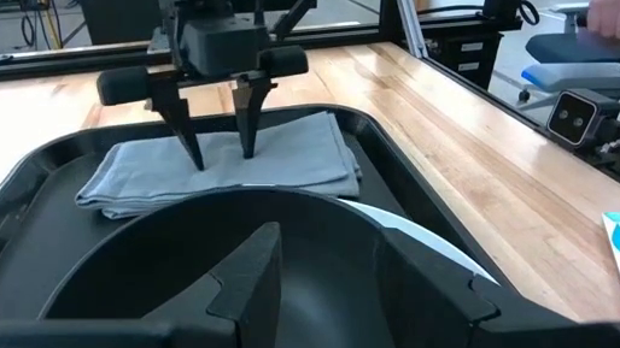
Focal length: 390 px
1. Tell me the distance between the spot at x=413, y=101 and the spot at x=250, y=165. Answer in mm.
That's roughly 265 millimeters.
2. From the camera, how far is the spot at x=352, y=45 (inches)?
Roughly 29.2 inches.
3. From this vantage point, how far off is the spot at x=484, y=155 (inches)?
Looks like 15.9 inches.
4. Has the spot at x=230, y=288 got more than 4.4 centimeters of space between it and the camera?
Yes.
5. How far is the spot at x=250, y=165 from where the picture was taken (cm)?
Roughly 36.2 centimeters from the viewpoint.
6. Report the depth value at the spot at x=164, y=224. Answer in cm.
That's 21.0 centimeters.
